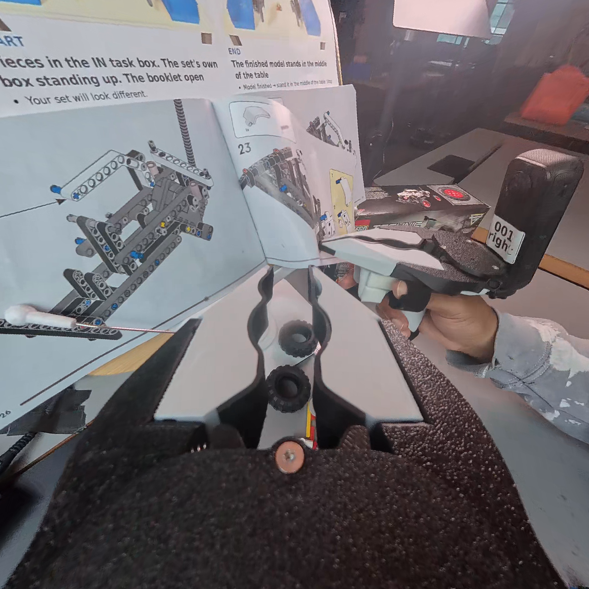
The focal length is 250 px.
Q1. For the log: distance between the spot at (571, 119) and the desk at (529, 467)?
A1. approx. 3084 mm

Q2. What depth does the camera see the desk at (529, 467) at?
A2. approx. 287 mm

Q3. Which has the lower depth value, the spot at (153, 221) or the spot at (425, 567)?
A3. the spot at (425, 567)

Q4. How much distance lies between the spot at (24, 119) and the spot at (65, 321), point to point?
A4. approx. 94 mm

